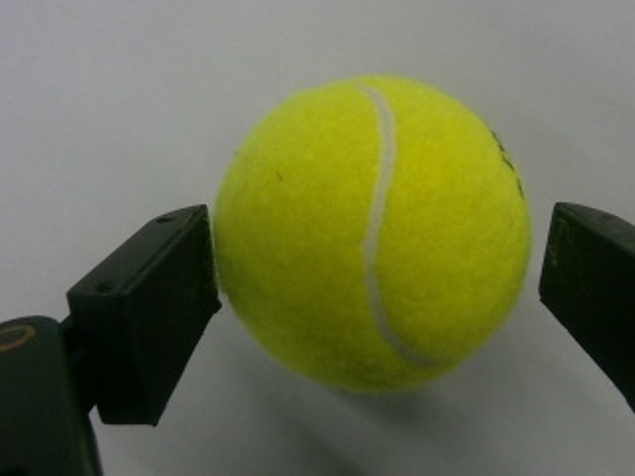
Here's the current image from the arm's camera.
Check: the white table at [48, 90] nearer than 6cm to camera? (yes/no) no
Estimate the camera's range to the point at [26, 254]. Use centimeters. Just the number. 13.6
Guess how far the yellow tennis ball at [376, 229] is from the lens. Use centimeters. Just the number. 8.1
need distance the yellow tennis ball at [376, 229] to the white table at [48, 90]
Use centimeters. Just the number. 12.0
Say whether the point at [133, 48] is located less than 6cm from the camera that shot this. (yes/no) no
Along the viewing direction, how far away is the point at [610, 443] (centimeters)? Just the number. 11.3
